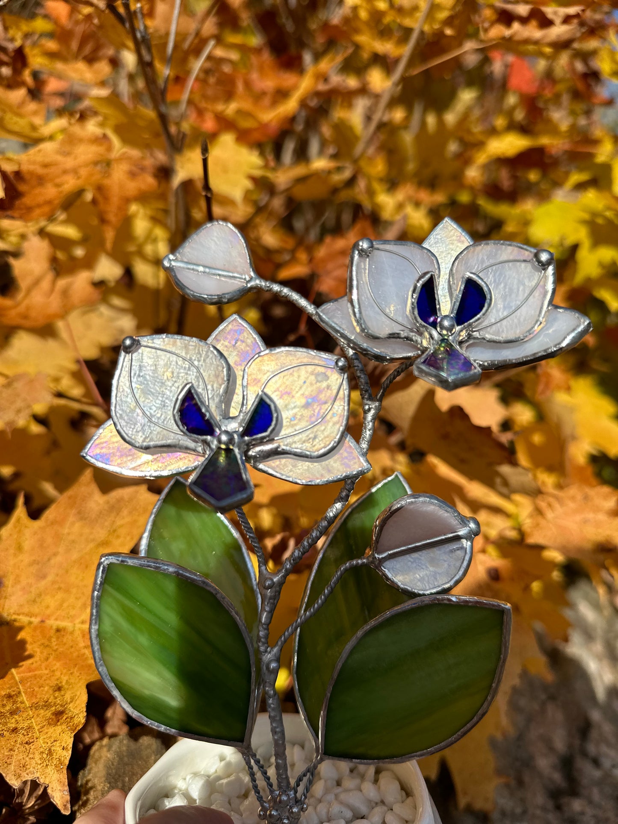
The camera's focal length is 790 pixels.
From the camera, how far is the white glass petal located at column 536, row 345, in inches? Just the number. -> 8.7
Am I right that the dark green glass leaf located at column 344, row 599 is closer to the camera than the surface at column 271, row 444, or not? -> no
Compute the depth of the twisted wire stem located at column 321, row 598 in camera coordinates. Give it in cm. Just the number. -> 23.5
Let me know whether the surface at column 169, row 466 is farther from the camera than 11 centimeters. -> yes
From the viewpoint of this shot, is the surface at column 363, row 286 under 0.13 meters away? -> no
